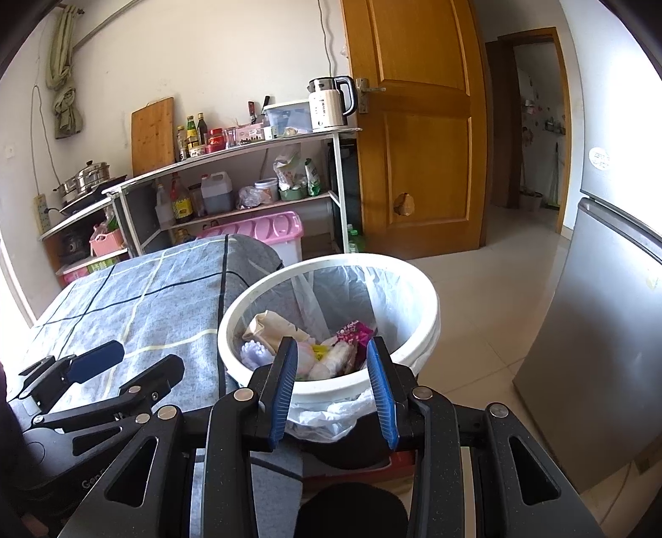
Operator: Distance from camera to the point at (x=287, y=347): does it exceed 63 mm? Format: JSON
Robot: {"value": true}
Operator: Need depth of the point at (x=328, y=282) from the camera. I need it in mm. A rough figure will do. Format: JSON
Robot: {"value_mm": 383}
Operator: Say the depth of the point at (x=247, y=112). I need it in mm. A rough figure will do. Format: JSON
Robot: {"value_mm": 1179}
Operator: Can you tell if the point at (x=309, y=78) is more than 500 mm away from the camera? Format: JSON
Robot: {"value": true}
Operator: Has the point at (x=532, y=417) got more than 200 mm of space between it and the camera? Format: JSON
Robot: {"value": true}
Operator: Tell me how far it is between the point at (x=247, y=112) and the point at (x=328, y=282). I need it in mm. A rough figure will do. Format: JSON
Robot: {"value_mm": 1265}
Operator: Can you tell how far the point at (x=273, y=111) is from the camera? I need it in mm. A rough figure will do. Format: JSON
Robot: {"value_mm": 1036}
